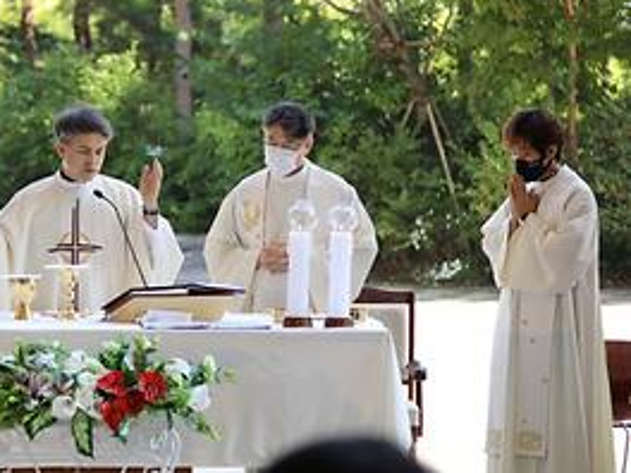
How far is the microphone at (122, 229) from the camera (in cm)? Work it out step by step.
Edges: (98, 189), (148, 284)
Actual size across the line of sight ≈ 34.5 cm
Size in pixels = √((148 - 98)² + (284 - 189)²) = 107 px
Focal length ≈ 3320 px
Distance from the camera = focal length × actual size / size in pixels = 3320 × 34.5 / 107 = 1070.5 cm
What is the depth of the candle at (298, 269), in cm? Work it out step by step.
Edges: (299, 230), (298, 318)
Actual size across the line of sight ≈ 24.7 cm
Size in pixels = √((299 - 298)² + (318 - 230)²) = 88 px
Distance from the camera = focal length × actual size / size in pixels = 3320 × 24.7 / 88 = 931.9 cm
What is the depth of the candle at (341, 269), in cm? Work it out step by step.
Edges: (341, 231), (338, 318)
Actual size across the line of sight ≈ 24.6 cm
Size in pixels = √((341 - 338)² + (318 - 231)²) = 87 px
Distance from the camera = focal length × actual size / size in pixels = 3320 × 24.6 / 87 = 938.8 cm
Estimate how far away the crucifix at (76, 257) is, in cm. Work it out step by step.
Edges: (77, 198), (78, 314)
Actual size across the line of sight ≈ 35.2 cm
Size in pixels = √((78 - 77)² + (314 - 198)²) = 116 px
Distance from the camera = focal length × actual size / size in pixels = 3320 × 35.2 / 116 = 1007.4 cm
